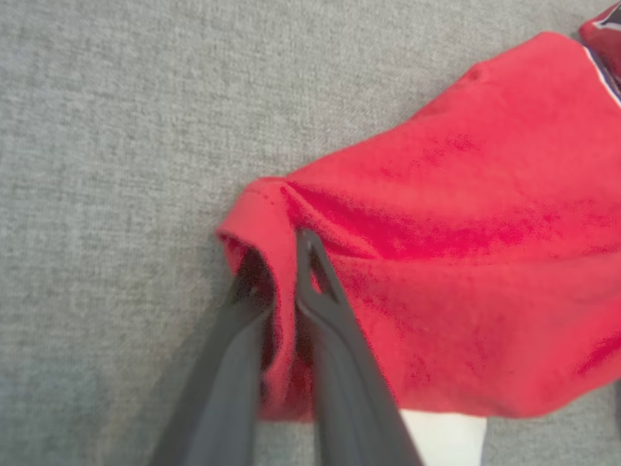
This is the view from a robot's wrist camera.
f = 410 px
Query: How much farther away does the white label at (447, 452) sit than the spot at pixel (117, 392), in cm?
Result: 2.6
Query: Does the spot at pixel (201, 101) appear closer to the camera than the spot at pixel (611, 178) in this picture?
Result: yes
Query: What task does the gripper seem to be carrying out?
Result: It seems to be grasping the edge of a piece of red fabric, perhaps to fold or move it.
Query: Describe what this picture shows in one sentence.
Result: A dark two-fingered gripper is at the edge of a bunched piece of red cloth lying on a grey woven surface, with a white piece sticking out beneath the cloth.
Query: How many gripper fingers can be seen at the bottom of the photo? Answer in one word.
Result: Two
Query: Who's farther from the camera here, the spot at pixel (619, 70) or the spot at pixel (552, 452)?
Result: spot at pixel (619, 70)
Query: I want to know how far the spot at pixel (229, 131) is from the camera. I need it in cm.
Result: 10.1
